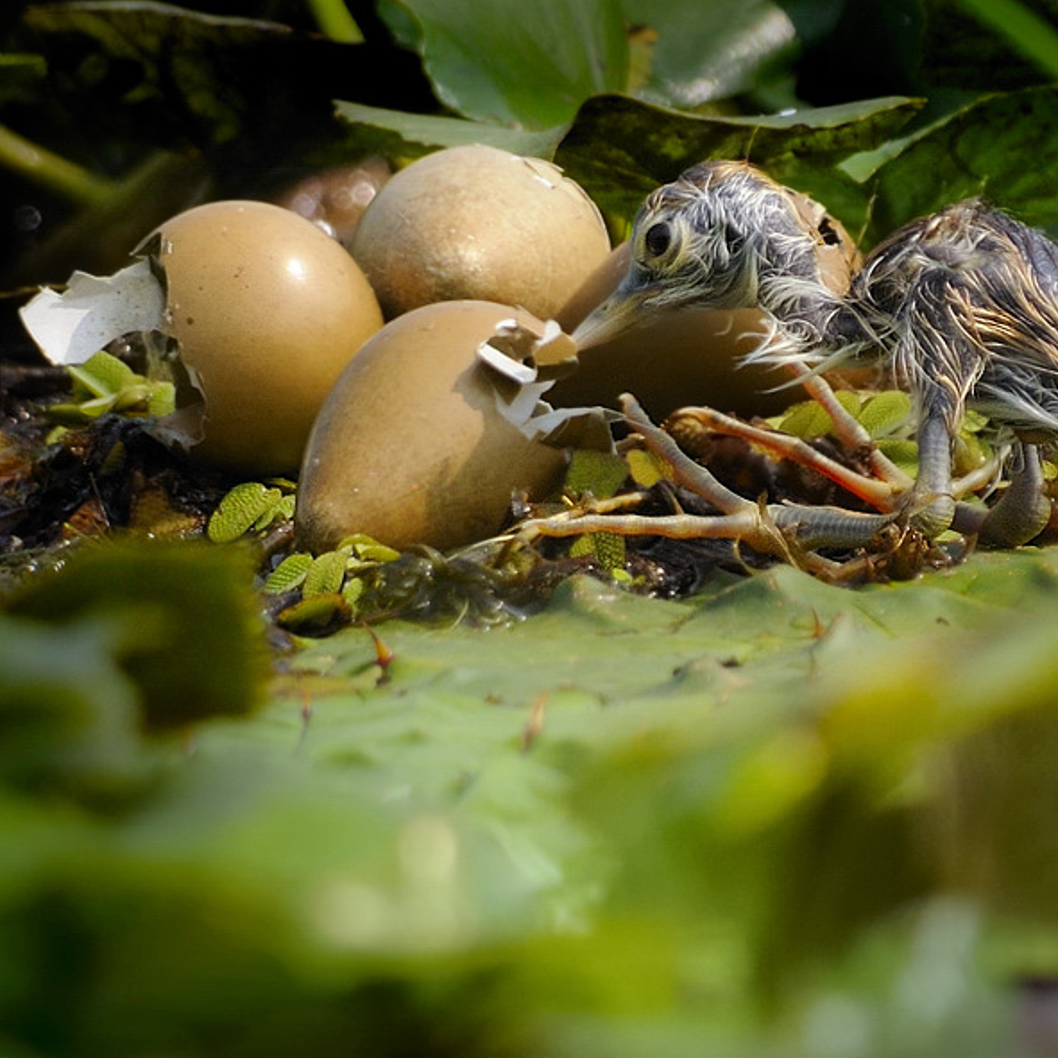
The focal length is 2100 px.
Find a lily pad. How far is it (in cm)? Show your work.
Location: (686, 140)
Edge pixels: (559, 151), (906, 120)
Apparent size = sqrt((906 - 559)**2 + (151 - 120)**2) = 348 px
Physical size ~ 4.6 cm
Distance from the camera = focal length * physical size / apparent size = 2100 * 4.6 / 348 = 27.8 cm
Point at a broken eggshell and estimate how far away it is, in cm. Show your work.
Location: (226, 326)
Edge pixels: (40, 294), (358, 348)
Apparent size = sqrt((358 - 40)**2 + (348 - 294)**2) = 323 px
Physical size ~ 3.9 cm
Distance from the camera = focal length * physical size / apparent size = 2100 * 3.9 / 323 = 25.4 cm
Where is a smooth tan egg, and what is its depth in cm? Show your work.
Location: (421, 437)
Edge pixels: (328, 550), (520, 312)
Apparent size = sqrt((520 - 328)**2 + (550 - 312)**2) = 306 px
Physical size ~ 3.4 cm
Distance from the camera = focal length * physical size / apparent size = 2100 * 3.4 / 306 = 23.3 cm
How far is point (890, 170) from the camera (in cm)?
29.3
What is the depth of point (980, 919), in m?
0.113
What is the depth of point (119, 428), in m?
0.264
